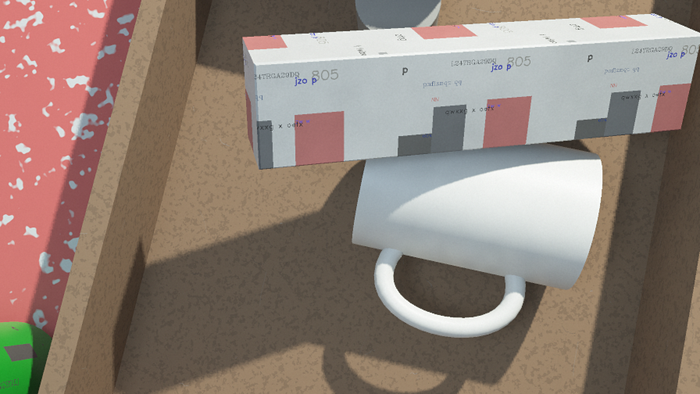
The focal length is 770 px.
Determine whether the spot at (249, 182) is positioned farther from the camera than the mug located at (480, 222).
[A] No
[B] Yes
=> [B]
distance from camera to the spot at (73, 364)?
[A] 109 mm
[B] 365 mm
[C] 59 mm
[D] 199 mm
=> [B]
Let me know the depth of the box located at (462, 87).
[A] 337 mm
[B] 195 mm
=> [A]
How far away from the viewer does the spot at (196, 263) sit?
[A] 439 mm
[B] 738 mm
=> [A]
Find the distance between the spot at (173, 88) and the camera.
[A] 234 mm
[B] 424 mm
=> [B]
Estimate the distance from the camera to the spot at (288, 80).
[A] 317 mm
[B] 457 mm
=> [A]
What's the range from the camera to the spot at (657, 340)?
[A] 223 mm
[B] 386 mm
[C] 666 mm
=> [B]
